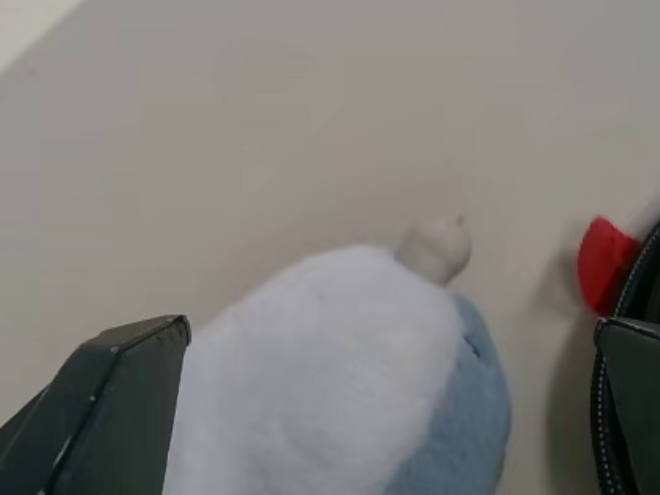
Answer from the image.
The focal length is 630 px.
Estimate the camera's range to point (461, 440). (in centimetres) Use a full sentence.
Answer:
Measured from the camera, point (461, 440) is 12.8 cm away.
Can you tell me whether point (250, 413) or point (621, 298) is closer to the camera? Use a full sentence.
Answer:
Between point (621, 298) and point (250, 413), the nearer to the camera turns out to be point (250, 413).
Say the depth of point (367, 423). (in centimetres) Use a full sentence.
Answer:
From where the picture was taken, point (367, 423) is about 12.5 cm away.
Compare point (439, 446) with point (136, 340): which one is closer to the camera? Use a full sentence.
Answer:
Looking at point (439, 446) and point (136, 340), what sits nearer the lens is point (136, 340).
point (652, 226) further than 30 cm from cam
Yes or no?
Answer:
no
